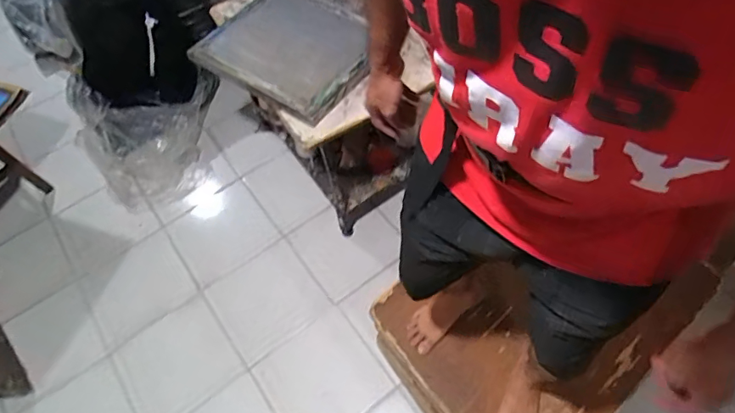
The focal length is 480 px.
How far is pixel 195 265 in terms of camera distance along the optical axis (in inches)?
84.55

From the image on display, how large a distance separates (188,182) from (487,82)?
7.509ft

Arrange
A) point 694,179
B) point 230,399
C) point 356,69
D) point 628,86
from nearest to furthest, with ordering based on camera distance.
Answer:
point 628,86, point 694,179, point 356,69, point 230,399

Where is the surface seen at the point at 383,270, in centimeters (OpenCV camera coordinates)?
(6.7, 26.2, 200.1)

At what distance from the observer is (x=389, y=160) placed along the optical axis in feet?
6.79

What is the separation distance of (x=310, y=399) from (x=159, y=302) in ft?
2.55

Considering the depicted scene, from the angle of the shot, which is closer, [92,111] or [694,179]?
[694,179]

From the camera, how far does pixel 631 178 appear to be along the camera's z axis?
0.32 m

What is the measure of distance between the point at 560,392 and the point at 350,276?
100.3 cm

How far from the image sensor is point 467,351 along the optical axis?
49.60 inches

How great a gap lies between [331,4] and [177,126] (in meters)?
1.09

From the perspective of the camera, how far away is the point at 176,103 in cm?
243.0

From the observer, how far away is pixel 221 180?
7.793 ft

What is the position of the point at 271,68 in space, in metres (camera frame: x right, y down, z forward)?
(-0.304, -0.440, 1.546)

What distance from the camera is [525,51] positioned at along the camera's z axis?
27.4 cm

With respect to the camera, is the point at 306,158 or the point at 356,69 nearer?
the point at 356,69

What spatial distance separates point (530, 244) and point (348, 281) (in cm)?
141.5

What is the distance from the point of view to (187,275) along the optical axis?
2.14 m

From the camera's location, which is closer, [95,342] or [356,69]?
[356,69]

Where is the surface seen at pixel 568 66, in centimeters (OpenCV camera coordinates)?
(11.0, -7.7, 25.7)

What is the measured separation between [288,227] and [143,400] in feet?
2.79

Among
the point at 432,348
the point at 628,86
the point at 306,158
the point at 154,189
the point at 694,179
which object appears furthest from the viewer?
the point at 154,189

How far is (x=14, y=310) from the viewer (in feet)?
6.77
